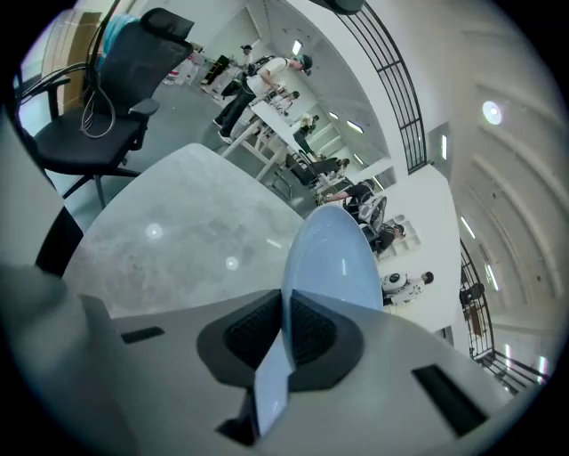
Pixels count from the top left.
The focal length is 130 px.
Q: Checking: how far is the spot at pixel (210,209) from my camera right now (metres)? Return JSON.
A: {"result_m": 0.28}
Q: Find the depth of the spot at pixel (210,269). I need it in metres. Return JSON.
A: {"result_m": 0.22}
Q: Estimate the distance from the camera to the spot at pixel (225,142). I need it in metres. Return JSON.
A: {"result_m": 1.77}
